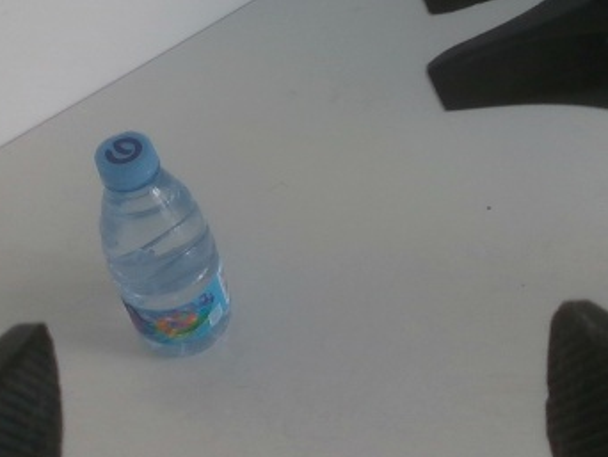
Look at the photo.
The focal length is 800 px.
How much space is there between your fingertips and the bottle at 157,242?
34 centimeters.
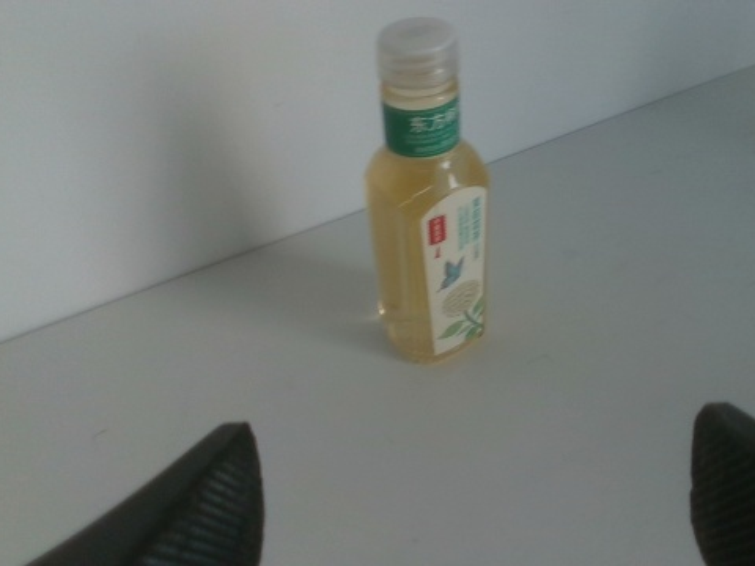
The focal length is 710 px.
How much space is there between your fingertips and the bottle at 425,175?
27 centimeters.
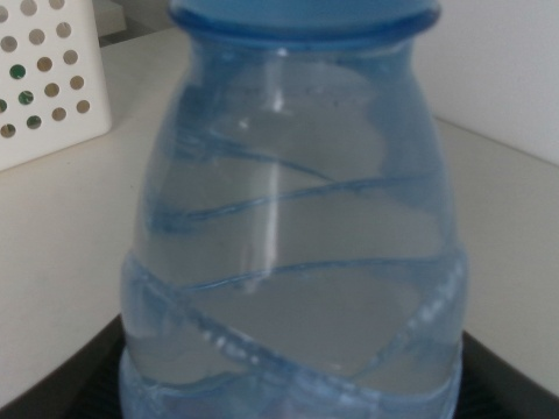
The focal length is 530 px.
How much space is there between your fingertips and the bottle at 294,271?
13 centimeters.
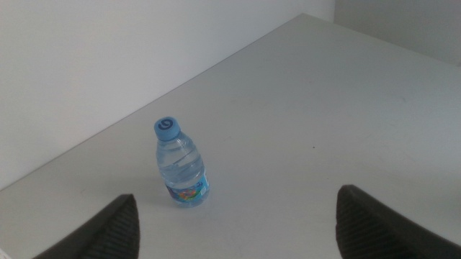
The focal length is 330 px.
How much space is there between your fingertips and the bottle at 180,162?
34 centimeters.
